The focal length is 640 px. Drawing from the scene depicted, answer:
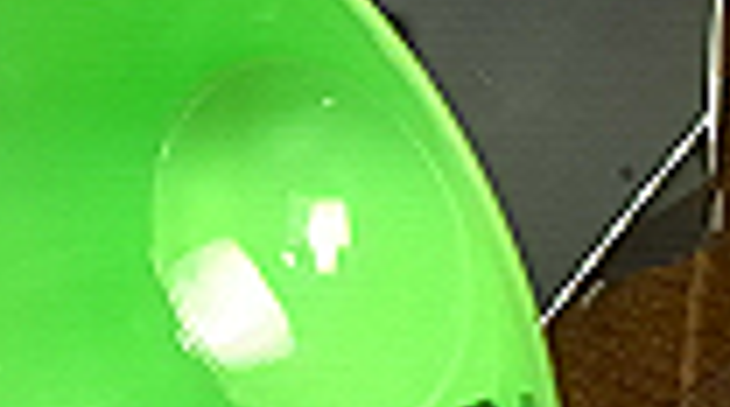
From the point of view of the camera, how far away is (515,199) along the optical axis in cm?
37.7

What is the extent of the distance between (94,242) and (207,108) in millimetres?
52

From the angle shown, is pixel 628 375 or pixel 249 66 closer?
pixel 249 66

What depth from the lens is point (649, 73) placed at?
14.08 inches

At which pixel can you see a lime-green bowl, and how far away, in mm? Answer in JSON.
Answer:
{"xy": [178, 178], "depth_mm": 189}

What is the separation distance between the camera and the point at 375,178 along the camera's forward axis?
15.6cm

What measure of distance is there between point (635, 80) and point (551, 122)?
0.179 ft

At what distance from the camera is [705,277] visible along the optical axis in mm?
616

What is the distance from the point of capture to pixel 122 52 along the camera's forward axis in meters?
0.171

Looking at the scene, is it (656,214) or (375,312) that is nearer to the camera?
(375,312)

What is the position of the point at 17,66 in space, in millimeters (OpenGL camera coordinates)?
(-91, 36, -171)

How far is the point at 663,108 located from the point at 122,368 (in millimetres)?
306

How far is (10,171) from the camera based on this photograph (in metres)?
0.181

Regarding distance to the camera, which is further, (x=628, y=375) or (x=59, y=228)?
(x=628, y=375)

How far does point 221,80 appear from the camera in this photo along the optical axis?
17.3cm

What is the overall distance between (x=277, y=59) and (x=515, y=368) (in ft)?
0.306

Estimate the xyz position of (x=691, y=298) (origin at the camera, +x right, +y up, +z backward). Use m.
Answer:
(0.327, -0.095, -0.621)

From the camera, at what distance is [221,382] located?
193 millimetres
